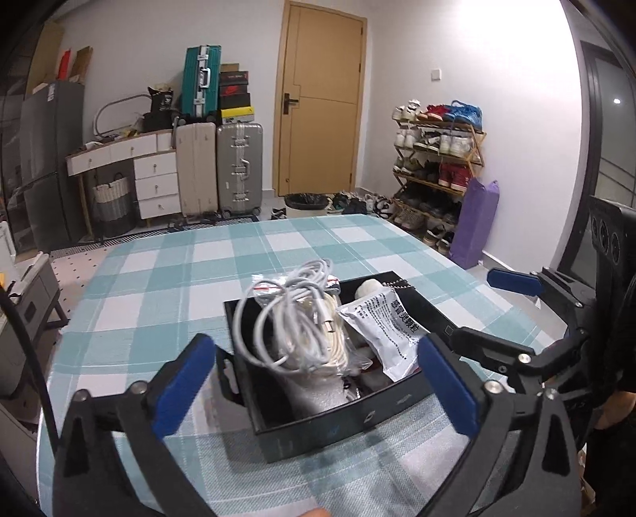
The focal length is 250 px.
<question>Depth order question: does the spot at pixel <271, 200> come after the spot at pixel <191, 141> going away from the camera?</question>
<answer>yep</answer>
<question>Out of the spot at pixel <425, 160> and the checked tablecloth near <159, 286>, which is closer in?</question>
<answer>The checked tablecloth near <159, 286> sits closer.</answer>
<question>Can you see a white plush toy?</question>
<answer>nope</answer>
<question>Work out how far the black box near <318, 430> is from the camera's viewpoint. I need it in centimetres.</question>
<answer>Depth: 12.6 centimetres.</answer>
